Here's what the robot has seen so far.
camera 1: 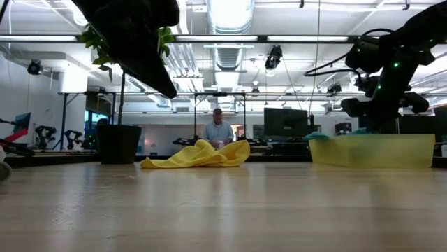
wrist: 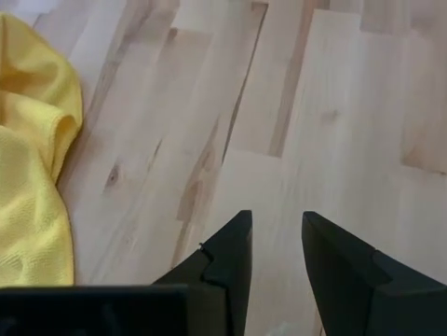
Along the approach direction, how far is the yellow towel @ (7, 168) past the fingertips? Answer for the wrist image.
About 11.2 cm.
